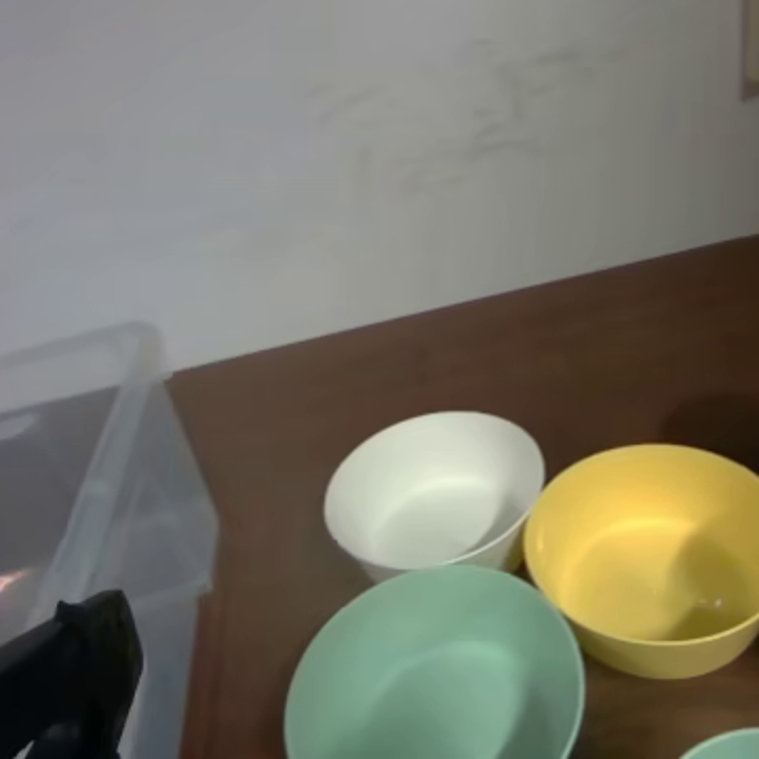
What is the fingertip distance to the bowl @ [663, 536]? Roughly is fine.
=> The bowl @ [663, 536] is 29 centimetres away.
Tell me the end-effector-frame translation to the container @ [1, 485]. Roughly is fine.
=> Move 29 centimetres to the left, 16 centimetres down and 28 centimetres forward.
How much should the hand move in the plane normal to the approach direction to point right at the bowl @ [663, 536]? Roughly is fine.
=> To line the gripper up with the bowl @ [663, 536] in its own frame, it should move 10 centimetres to the right and 16 centimetres down.
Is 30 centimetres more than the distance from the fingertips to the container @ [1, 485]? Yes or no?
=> no
